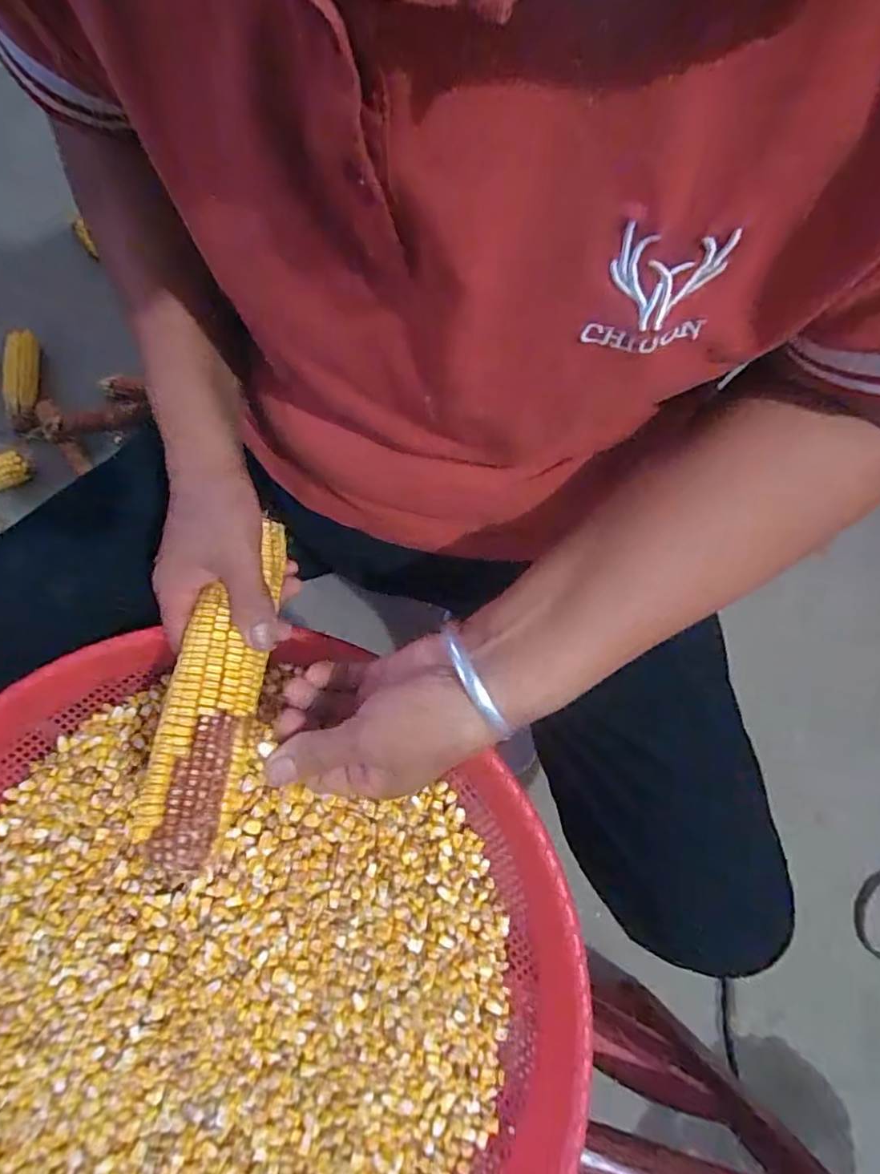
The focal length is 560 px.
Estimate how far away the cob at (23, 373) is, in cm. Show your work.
Edges: (20, 329), (20, 429)
Actual size ≈ 16.0 cm
Size in pixels = 429 - 329 = 100 px
Distance from the camera = focal length * actual size / size in pixels = 560 * 16.0 / 100 = 89.6 cm
